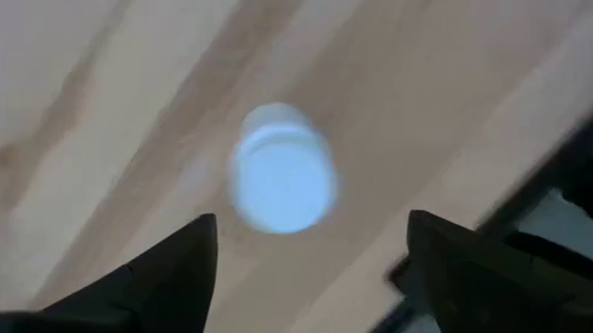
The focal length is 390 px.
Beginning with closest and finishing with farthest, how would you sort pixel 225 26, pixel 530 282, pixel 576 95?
pixel 530 282, pixel 225 26, pixel 576 95

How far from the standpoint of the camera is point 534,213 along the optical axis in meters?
0.24

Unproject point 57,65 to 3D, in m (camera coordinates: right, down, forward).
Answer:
(-0.122, -0.052, 0.187)

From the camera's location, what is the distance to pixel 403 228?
240 mm

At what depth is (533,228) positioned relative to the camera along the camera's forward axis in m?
0.25

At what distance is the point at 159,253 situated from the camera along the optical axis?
0.08 meters

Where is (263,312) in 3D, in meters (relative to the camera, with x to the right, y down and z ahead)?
(-0.022, 0.095, 0.253)

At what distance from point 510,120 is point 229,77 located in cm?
15.8

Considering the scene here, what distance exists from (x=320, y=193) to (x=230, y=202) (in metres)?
0.09

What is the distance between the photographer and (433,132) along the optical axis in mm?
219

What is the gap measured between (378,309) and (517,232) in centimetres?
10.0

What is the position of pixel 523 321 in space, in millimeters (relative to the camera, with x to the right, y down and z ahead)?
(38, 26, 66)

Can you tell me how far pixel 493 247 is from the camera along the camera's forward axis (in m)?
0.08

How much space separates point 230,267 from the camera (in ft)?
0.78

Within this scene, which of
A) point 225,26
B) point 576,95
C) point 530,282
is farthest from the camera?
point 576,95

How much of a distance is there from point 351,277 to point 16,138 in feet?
0.70

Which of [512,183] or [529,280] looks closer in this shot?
[529,280]

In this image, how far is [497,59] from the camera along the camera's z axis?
208 mm

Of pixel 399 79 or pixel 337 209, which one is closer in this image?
pixel 399 79

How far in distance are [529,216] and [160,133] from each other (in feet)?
0.74

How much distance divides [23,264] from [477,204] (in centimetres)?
27.9

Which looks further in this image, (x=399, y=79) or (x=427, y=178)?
(x=427, y=178)

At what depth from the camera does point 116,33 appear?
0.606 ft
